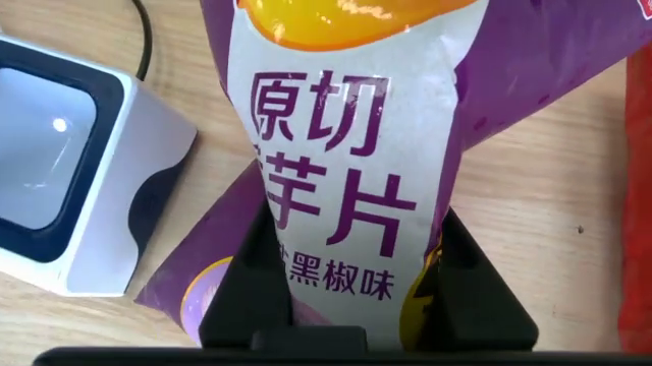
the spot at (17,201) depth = 155 millimeters
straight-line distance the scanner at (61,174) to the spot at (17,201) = 25 millimeters
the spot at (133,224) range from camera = 185 millimeters
